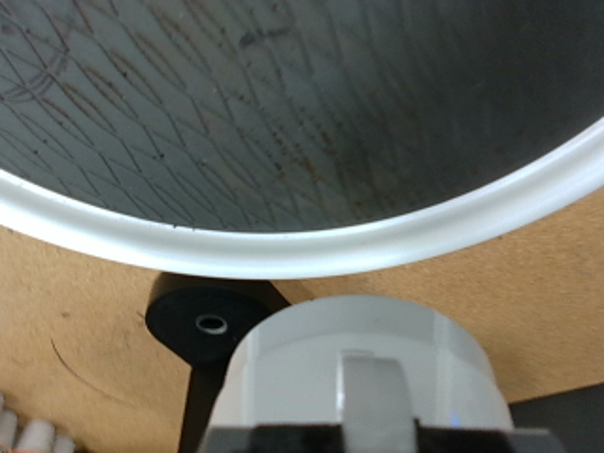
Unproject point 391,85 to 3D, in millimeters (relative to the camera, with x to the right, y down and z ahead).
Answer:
(24, -41, 172)

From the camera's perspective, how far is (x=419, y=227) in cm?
20.4

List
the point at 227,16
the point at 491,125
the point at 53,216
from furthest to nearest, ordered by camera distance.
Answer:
the point at 53,216, the point at 491,125, the point at 227,16

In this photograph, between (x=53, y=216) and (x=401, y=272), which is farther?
(x=401, y=272)

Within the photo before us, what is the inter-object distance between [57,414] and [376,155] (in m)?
0.682

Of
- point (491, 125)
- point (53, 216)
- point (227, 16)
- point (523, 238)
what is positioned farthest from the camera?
point (523, 238)

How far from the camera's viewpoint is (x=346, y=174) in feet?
0.642

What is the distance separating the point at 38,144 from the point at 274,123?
78mm

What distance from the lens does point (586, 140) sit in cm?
17.8

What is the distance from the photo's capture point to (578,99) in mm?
171

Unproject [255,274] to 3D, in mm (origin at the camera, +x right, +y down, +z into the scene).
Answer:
(-21, 18, 216)

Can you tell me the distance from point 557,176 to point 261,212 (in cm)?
10.0

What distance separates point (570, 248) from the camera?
19.17 inches

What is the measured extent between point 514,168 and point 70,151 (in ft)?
0.480

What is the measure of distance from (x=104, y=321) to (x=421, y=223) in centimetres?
45.4

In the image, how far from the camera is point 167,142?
18.9 centimetres

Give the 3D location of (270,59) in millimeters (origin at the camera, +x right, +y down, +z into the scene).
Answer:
(-12, -48, 167)

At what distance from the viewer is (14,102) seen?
0.180m

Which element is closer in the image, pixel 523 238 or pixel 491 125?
pixel 491 125

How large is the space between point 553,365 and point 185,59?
22.68 inches

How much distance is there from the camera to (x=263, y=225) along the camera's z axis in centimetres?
21.3

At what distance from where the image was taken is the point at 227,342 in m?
0.545

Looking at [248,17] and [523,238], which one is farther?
[523,238]
